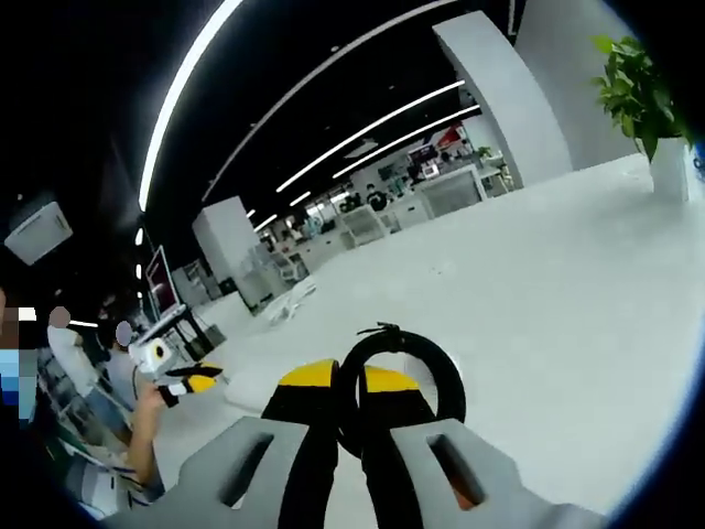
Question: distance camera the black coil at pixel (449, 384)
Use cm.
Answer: 9.1 cm

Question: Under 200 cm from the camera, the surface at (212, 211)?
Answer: no

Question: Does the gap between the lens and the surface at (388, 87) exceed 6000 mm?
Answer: no

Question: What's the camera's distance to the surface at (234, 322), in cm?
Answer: 205.7 cm

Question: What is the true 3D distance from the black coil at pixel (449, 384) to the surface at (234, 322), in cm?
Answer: 236.0 cm

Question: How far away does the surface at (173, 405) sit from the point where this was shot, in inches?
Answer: 11.5 in

